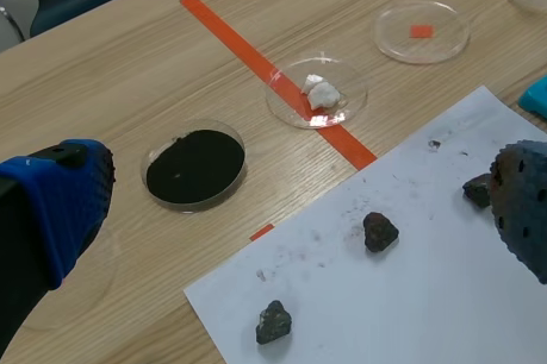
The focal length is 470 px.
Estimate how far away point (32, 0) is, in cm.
114.9
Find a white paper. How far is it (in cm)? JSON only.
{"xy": [431, 337], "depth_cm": 28.8}
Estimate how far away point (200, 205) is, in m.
0.371
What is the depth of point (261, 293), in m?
0.320
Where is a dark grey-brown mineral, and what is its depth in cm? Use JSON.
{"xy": [273, 326], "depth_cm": 29.0}
